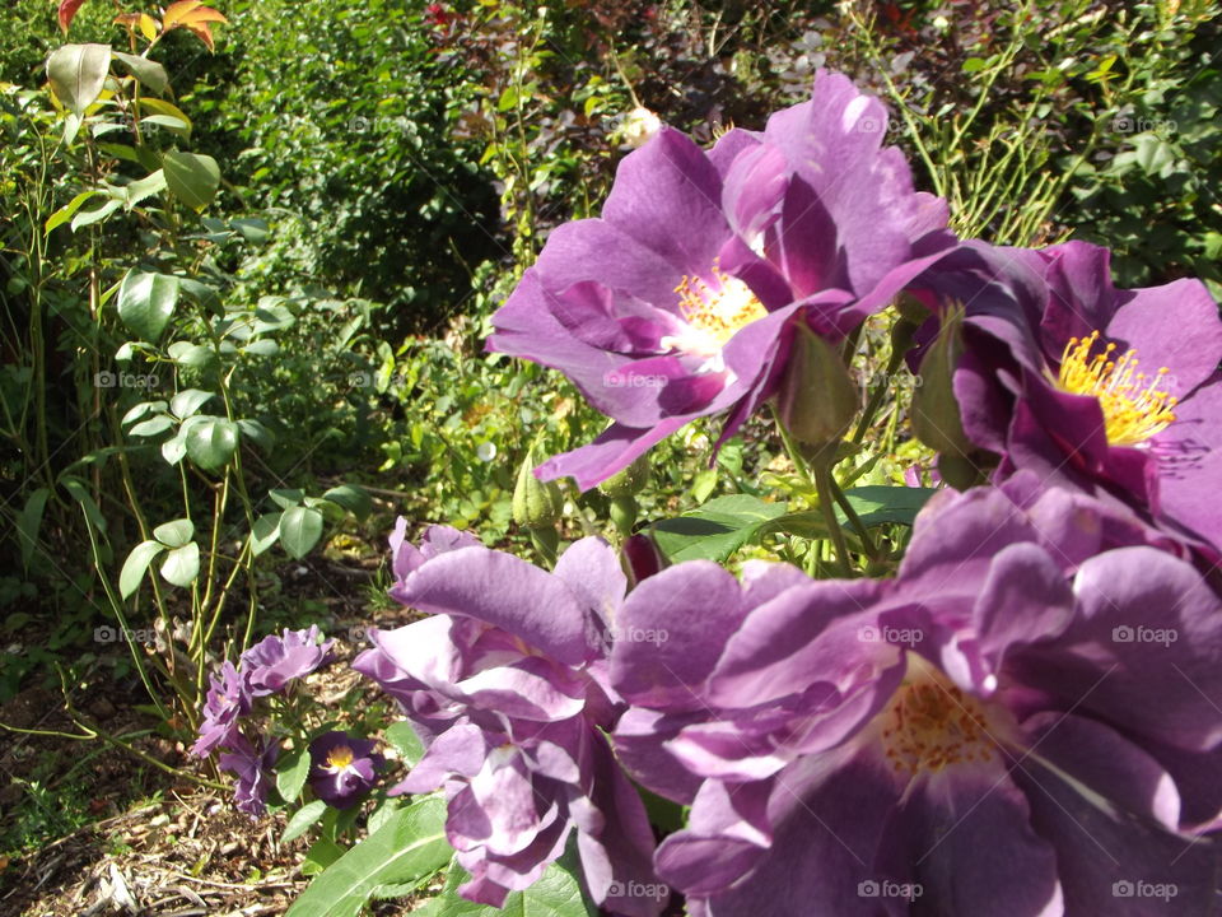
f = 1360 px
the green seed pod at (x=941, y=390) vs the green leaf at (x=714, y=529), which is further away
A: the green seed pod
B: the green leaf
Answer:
B
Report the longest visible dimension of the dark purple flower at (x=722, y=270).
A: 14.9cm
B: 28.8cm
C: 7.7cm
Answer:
C
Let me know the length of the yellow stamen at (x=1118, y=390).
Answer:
2.1cm
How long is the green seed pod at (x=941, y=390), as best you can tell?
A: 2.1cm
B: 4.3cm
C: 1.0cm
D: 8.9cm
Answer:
A
